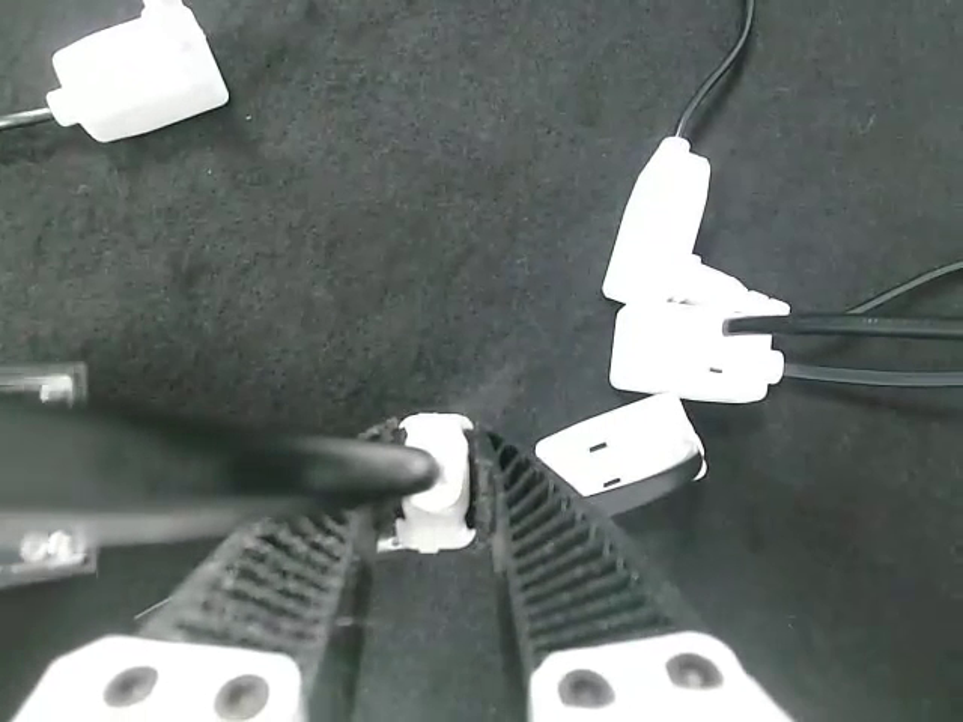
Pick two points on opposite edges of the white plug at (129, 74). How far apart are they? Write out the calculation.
Physical size ≈ 5.6 cm
Edge pixels: (50, 106), (207, 43)
Size in the image = √((207 - 50)² + (106 - 43)²) = 169 px
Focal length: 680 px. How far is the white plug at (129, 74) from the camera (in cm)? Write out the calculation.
Depth = focal length × physical size / size in the image = 680 × 5.6 / 169 = 22.5 cm
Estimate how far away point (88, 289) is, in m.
0.240
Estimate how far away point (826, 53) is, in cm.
26.1
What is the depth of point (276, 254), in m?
0.243
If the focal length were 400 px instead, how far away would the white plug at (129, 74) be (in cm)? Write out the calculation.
Depth = focal length × physical size / size in the image = 400 × 5.6 / 169 = 13.3 cm
